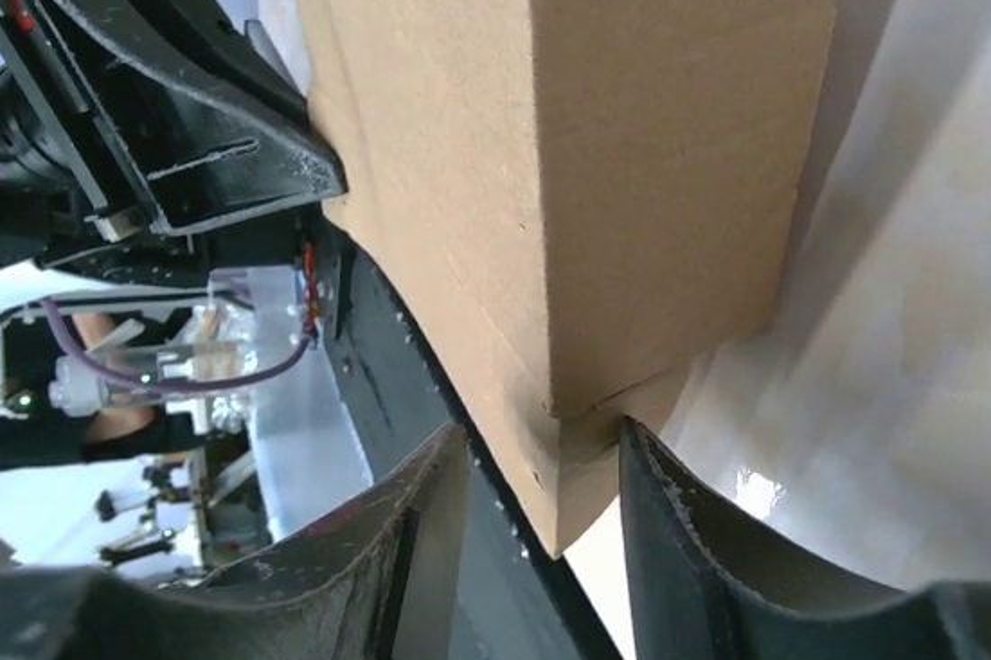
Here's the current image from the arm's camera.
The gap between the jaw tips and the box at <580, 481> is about 12 mm.
